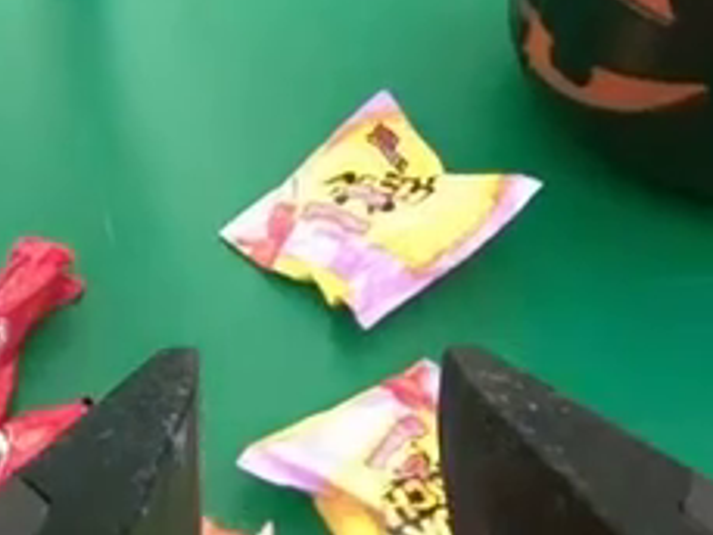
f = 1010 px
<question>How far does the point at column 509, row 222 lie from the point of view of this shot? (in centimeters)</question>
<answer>Its depth is about 35 centimeters.</answer>
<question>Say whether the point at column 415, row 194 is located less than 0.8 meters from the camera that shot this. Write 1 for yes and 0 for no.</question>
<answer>1</answer>
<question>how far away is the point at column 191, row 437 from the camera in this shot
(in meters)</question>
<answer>Estimated at 0.09 meters.</answer>
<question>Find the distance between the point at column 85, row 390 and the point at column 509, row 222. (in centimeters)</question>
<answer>approx 15 centimeters</answer>
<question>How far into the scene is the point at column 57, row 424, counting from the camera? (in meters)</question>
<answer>About 0.27 meters from the camera.</answer>
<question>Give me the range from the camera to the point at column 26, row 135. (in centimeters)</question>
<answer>I'd estimate 35 centimeters.</answer>
